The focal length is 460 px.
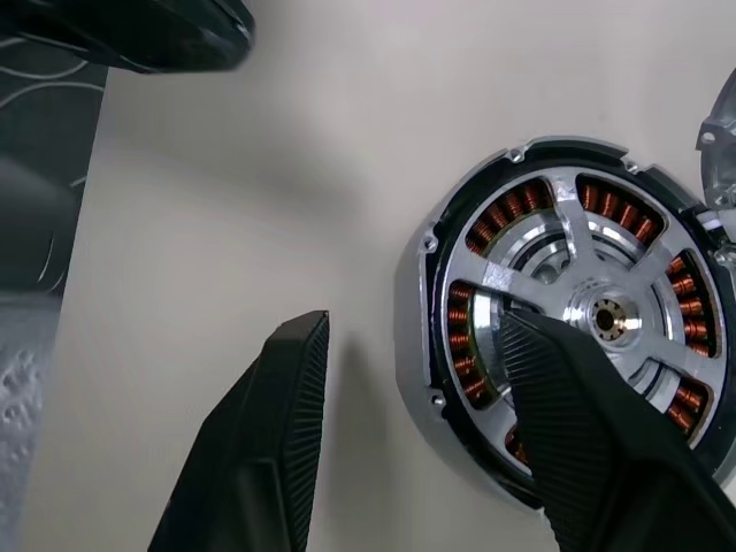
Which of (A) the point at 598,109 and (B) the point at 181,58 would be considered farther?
(A) the point at 598,109

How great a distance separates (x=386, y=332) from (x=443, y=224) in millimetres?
35

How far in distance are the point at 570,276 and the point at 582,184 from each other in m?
0.030

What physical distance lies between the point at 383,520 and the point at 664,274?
9.9 cm

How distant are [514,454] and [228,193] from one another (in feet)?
0.348

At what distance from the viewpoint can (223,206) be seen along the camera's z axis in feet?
0.446

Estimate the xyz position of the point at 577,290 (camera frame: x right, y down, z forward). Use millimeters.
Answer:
(54, 3, 116)

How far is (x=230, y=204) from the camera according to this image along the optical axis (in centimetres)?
13.6

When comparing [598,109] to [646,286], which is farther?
[598,109]

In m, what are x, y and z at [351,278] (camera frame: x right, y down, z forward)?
(-0.005, 0.000, 0.135)

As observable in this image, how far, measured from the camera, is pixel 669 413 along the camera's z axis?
118mm

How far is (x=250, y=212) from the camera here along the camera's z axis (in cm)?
13.6

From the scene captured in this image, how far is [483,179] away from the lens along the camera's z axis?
12.2cm

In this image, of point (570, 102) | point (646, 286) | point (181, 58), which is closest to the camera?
point (181, 58)

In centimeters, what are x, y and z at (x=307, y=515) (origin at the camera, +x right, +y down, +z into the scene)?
(-1.0, 3.8, 7.4)

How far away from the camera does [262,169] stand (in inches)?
5.52

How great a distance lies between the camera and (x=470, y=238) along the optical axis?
4.66 inches

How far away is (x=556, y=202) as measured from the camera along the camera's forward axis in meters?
0.123

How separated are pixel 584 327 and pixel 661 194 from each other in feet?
0.155

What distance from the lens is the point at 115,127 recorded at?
0.447 ft

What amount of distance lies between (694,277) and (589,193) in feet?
0.117

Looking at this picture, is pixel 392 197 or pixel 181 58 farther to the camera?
pixel 392 197

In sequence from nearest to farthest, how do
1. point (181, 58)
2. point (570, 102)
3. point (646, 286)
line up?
point (181, 58)
point (646, 286)
point (570, 102)
